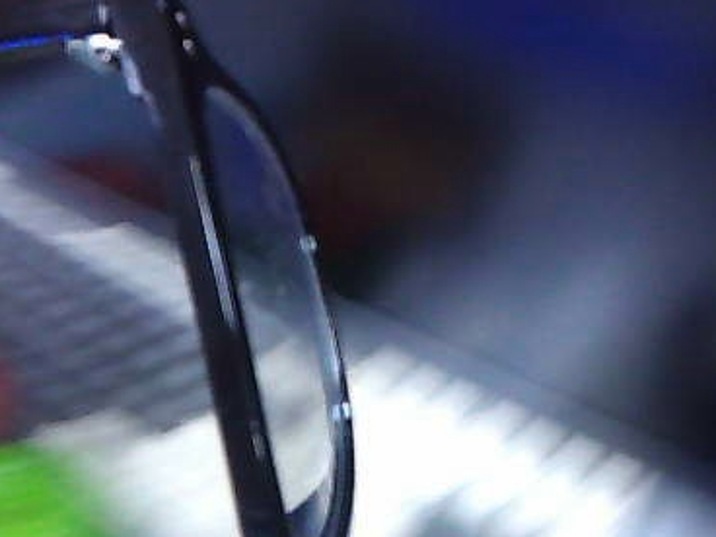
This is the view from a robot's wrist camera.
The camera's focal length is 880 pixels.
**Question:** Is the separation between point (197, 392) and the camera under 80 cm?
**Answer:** yep

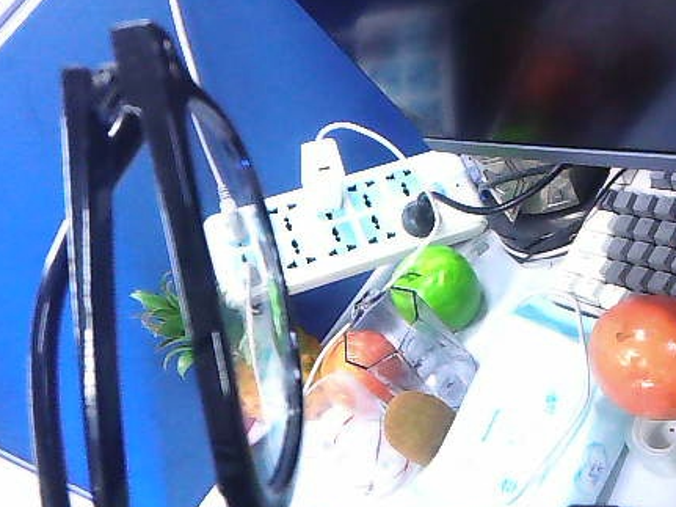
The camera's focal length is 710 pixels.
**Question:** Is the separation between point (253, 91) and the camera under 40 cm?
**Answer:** nope

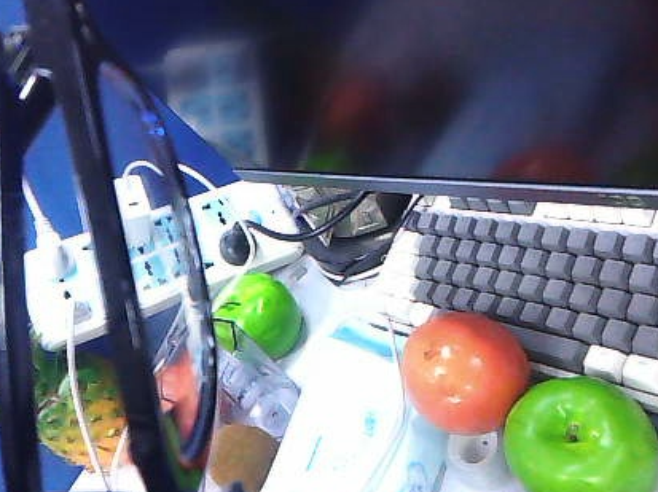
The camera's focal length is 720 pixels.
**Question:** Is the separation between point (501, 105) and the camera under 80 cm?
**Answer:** yep

